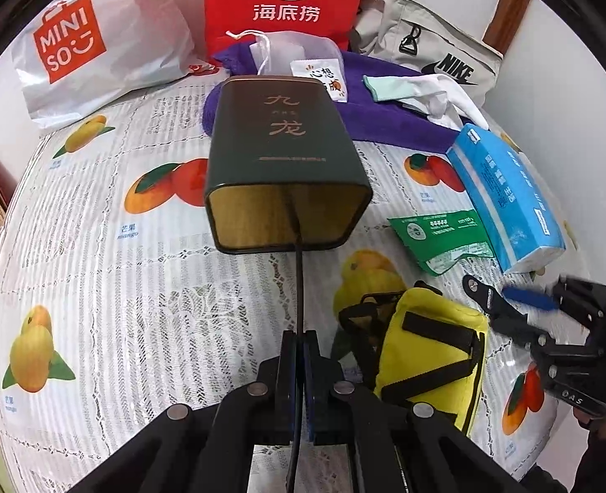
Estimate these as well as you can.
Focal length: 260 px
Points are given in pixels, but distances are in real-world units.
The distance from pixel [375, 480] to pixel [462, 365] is eleven centimetres.
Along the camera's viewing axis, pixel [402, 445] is six centimetres out.
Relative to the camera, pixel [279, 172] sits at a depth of eleven centimetres.
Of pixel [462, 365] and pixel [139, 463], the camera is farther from pixel [462, 365].
